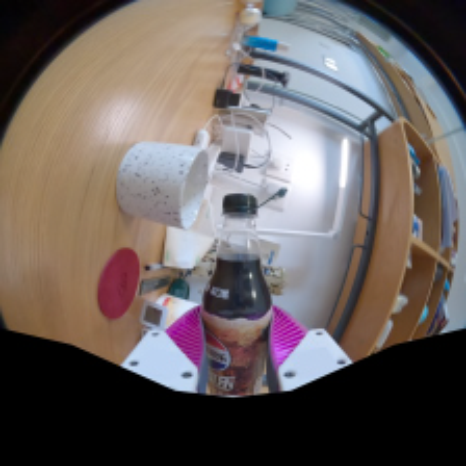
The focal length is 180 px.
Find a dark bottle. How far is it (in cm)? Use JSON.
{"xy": [236, 302], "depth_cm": 9.9}
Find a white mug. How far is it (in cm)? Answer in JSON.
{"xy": [157, 182], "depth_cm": 13.1}
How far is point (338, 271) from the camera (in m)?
0.55
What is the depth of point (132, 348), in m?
0.21
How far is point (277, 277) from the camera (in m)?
0.38
